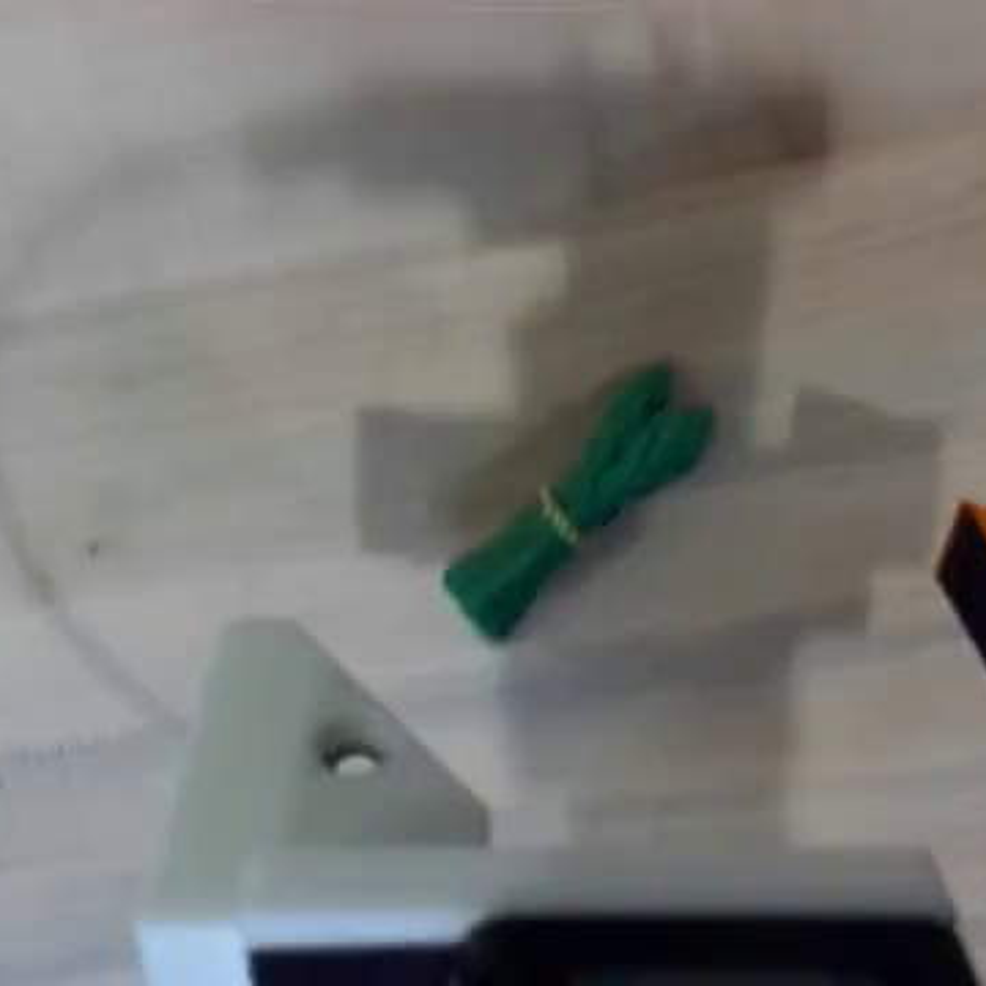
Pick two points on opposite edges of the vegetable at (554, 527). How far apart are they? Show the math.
Real size ≈ 9.0 cm
Edge pixels: (468, 614), (677, 405)
Apparent size = √((677 - 468)² + (614 - 405)²) = 296 px
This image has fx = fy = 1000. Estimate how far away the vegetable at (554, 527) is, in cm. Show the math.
Distance = focal length × real size / apparent size = 1000 × 9.0 / 296 = 30.4 cm
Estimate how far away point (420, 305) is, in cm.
30.7
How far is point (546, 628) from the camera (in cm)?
33.3
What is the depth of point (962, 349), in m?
0.307
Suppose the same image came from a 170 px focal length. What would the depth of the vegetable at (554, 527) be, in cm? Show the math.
Distance = focal length × real size / apparent size = 170 × 9.0 / 296 = 5.2 cm
